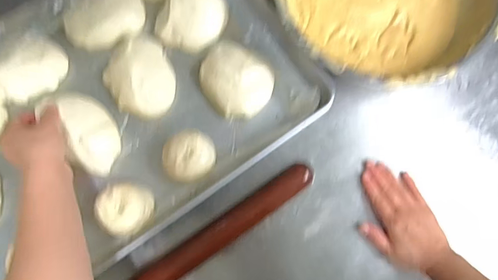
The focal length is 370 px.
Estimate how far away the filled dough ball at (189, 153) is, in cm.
49.8
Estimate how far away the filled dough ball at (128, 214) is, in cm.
49.2
